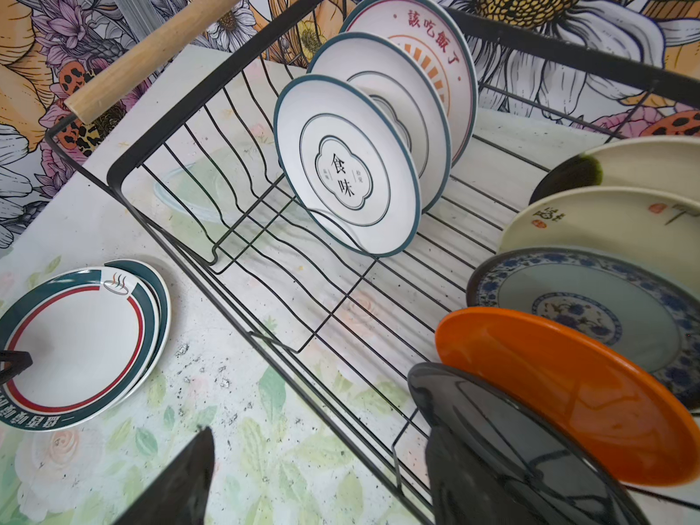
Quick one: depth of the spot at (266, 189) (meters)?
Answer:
0.415 meters
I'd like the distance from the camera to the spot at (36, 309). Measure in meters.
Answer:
0.339 meters
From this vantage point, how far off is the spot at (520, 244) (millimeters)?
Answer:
277 millimeters
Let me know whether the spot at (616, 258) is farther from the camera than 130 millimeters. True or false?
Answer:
True
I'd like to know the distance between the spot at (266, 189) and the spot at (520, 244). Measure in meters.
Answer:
0.314 meters
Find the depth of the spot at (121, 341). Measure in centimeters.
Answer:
33.2 centimeters
